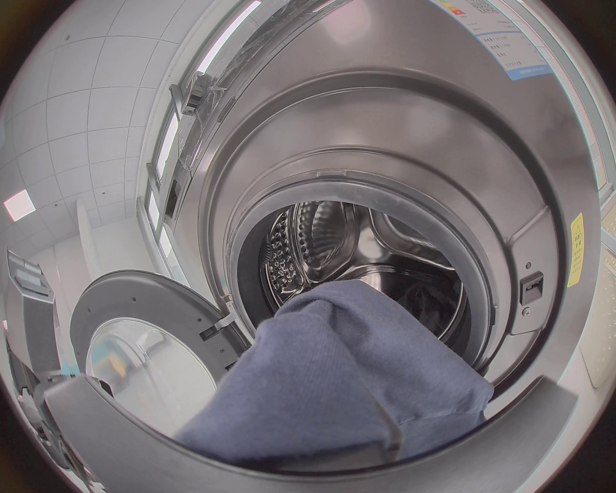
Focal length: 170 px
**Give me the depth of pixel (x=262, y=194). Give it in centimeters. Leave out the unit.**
15.9

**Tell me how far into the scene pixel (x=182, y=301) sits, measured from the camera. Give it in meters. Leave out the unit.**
0.234

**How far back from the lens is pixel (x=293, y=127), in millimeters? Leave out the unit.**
118

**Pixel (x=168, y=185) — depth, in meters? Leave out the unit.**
0.261

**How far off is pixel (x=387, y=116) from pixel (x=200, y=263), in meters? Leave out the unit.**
0.352

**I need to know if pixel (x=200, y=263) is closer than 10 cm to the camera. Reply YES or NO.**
NO.

